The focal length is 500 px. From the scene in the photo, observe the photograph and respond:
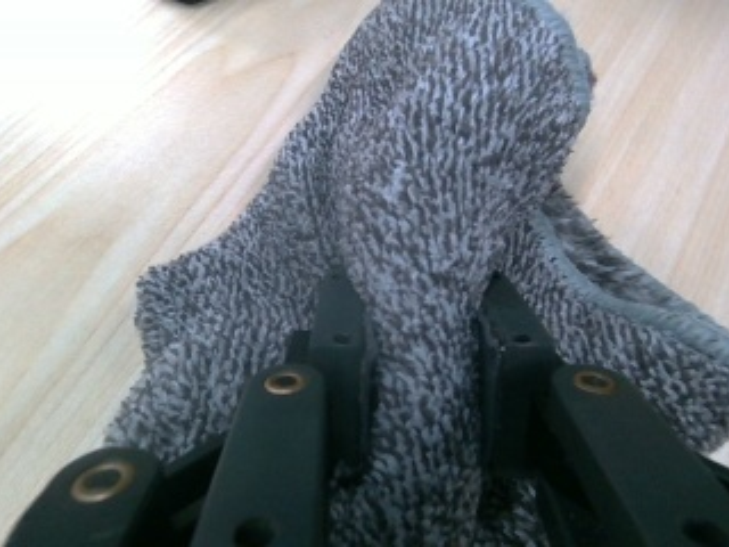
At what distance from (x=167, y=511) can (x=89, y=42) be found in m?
0.164

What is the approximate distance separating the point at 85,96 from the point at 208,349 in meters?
0.109

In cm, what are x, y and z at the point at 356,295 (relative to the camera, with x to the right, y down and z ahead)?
(-0.1, 0.4, 8.9)

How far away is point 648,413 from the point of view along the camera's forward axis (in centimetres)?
6.3

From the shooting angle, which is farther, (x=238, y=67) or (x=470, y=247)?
(x=238, y=67)

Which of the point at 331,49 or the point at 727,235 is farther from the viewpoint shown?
the point at 331,49

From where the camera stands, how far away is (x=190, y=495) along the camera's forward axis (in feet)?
0.210

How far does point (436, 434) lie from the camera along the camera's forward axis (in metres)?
0.078

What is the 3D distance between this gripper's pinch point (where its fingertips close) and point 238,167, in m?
0.068

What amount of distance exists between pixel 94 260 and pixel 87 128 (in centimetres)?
4.6

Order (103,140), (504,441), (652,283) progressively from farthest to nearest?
(103,140) → (652,283) → (504,441)

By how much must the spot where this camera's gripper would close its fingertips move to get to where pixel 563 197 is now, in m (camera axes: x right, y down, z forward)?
(0.038, -0.026, 0.005)

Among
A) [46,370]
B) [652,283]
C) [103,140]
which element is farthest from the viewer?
[103,140]

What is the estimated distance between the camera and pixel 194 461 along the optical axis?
66 mm

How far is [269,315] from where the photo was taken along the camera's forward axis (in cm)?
10.0

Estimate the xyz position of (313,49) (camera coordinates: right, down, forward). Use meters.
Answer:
(-0.017, -0.074, 0.164)

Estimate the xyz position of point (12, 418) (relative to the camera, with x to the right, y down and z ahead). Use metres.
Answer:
(-0.083, 0.034, 0.116)

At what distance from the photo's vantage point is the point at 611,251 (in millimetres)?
106

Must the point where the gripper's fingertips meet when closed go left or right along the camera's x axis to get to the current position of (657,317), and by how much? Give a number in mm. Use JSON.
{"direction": "right", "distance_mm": 47}

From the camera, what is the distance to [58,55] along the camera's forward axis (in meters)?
0.162

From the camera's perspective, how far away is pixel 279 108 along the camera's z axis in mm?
153

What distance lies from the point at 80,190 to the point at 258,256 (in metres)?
0.069

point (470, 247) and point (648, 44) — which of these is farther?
point (648, 44)

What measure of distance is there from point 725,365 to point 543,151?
5.1cm

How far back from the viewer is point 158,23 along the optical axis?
6.61 inches

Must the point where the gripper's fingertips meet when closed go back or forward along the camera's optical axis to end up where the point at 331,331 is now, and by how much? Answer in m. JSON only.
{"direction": "back", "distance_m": 0.035}
